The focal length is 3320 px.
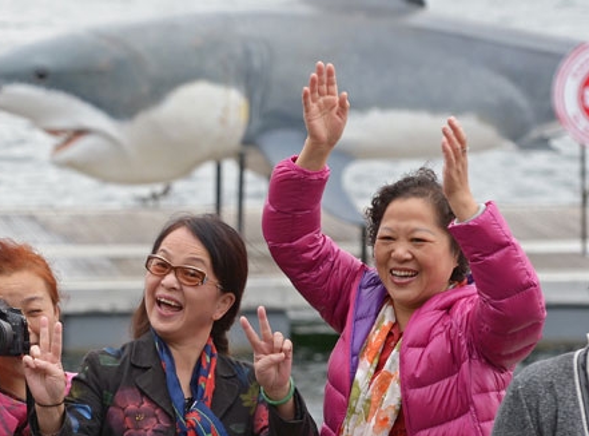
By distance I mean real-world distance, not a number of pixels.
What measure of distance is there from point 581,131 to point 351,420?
15139 mm

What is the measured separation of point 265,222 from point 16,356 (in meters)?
1.06

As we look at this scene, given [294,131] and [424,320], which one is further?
[294,131]

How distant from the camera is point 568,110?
22875 mm

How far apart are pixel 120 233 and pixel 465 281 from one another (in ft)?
56.8

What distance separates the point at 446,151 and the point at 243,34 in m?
16.2

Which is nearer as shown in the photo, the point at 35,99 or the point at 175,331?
the point at 175,331

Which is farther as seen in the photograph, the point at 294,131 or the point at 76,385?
the point at 294,131

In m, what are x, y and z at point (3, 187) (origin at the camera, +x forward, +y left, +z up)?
(50.19, 4.40, 0.45)

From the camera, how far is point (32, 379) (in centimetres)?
747

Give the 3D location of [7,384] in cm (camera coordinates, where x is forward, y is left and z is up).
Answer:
(792, 69, -40)

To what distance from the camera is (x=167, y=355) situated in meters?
7.98

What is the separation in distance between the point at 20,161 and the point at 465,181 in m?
48.4

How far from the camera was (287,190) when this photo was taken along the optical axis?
27.2 ft

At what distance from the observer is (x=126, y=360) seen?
795 centimetres

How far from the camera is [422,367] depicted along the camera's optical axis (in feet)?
25.4

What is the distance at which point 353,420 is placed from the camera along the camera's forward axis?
25.7 feet

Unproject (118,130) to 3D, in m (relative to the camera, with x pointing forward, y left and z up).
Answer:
(22.87, 1.21, 0.60)

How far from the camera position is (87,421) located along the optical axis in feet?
25.4

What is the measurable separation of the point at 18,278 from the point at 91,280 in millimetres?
14270

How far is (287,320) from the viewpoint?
21651 millimetres
